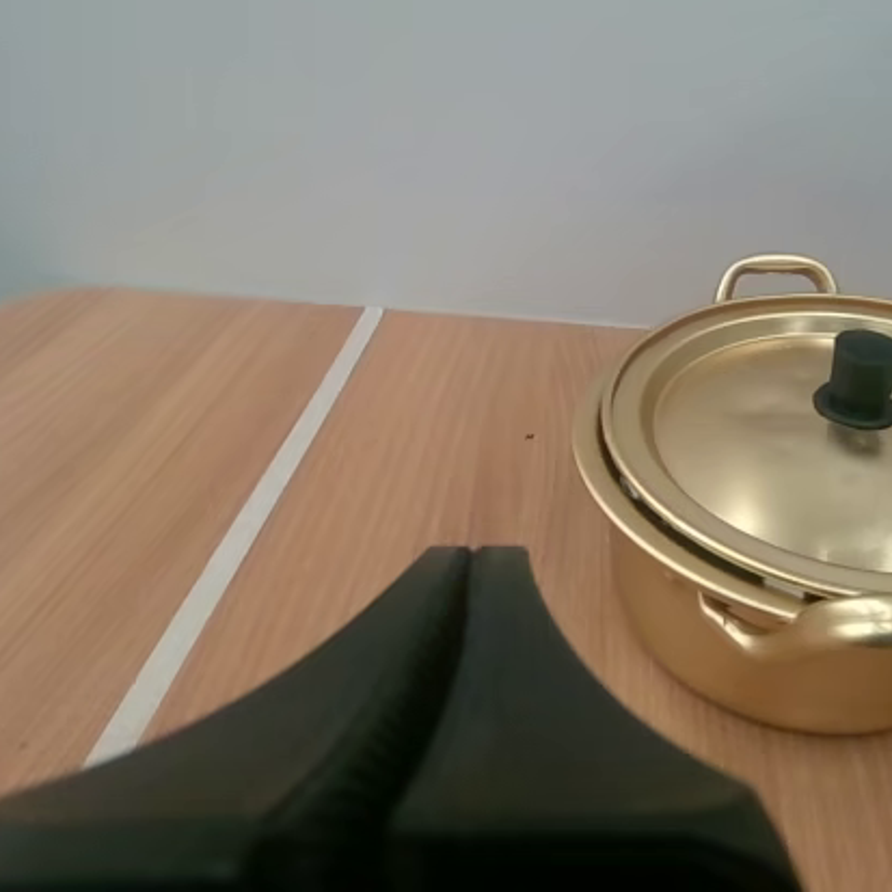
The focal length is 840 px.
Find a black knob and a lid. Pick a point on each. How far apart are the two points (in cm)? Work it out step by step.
Black knob: pixel (856, 400), depth ≈ 26.7 cm
Lid: pixel (845, 443), depth ≈ 26.3 cm
Offset in the image plane ≈ 1.4 cm
Depth offset = 26.7 - 26.3 = 0.4 cm
Straight-line distance = sqrt(offset in the image plane^2 + depth offset^2) = sqrt(1.4^2 + 0.4^2) = 1.5 cm
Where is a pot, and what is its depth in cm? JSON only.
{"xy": [826, 558], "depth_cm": 22.8}
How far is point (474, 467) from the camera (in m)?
0.372
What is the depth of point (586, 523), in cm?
34.3
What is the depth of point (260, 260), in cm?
49.1
